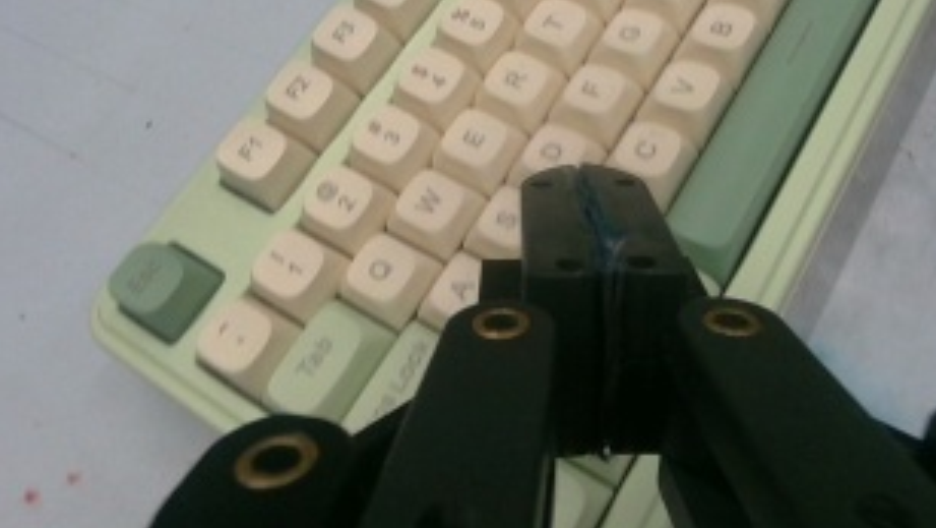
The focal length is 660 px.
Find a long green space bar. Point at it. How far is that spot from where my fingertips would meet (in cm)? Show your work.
Where the fingertips would meet: at (572, 237), depth ≈ 10.8 cm
Long green space bar: at (794, 68), depth ≈ 15.0 cm
Ahead = object depth - fingertip depth = 15.0 - 10.8 = 4.2 cm
Right of the fingertips ≈ 5.2 cm
Down from the fingertips ≈ -4.0 cm
Straight-line distance = sqrt(ahead^2 + right^2 + down^2) = sqrt(4.2^2 + 5.2^2 + (-4.0)^2) = 7.8 cm
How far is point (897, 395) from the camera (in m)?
0.145
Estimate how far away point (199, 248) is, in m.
0.160
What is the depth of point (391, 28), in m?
0.173
